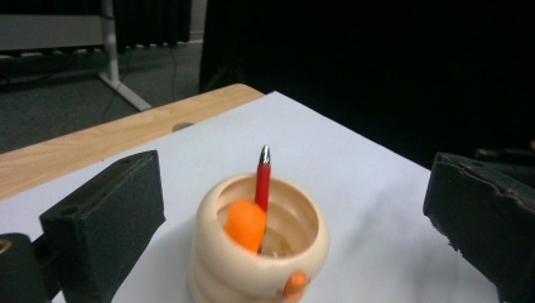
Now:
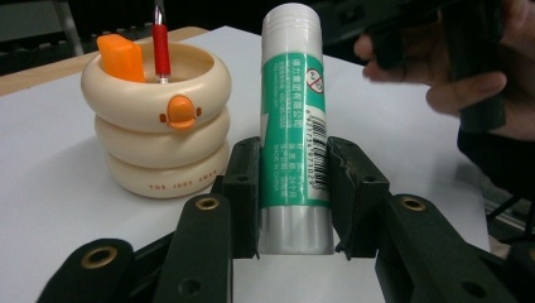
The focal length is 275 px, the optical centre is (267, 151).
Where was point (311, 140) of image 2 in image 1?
out of view
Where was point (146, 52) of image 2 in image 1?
[246, 182]
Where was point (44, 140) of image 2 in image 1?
hidden
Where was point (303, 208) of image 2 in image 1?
out of view
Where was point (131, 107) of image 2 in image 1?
[252, 278]
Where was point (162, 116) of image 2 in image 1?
[278, 289]
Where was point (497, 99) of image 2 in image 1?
out of view
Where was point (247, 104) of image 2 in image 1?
hidden
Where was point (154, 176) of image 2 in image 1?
out of view
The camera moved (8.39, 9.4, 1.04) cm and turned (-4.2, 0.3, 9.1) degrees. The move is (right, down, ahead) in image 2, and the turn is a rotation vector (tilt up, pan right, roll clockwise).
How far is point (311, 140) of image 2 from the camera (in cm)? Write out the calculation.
Match in image 1: out of view, so can't triangulate
Depth by eye ≈ 8.5 cm
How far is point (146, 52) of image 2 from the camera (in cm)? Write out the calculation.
Match in image 1: (246, 182)
Lens distortion: small
Corrected for the turn = (246, 182) rotated by (4.2, -0.3, -9.1) degrees = (248, 165)
Parallax in y = 165 - 52 = 113 px
Pixels from centre = 165 - 151 = 14 px
Depth = (focal length × move down - pixels from centre × move ahead) / parallax = (275 × 9.4 - 14 × 1.04) / 113 = (2585 - 14.56) / 113 = 2570.44 / 113 = 22.7 cm
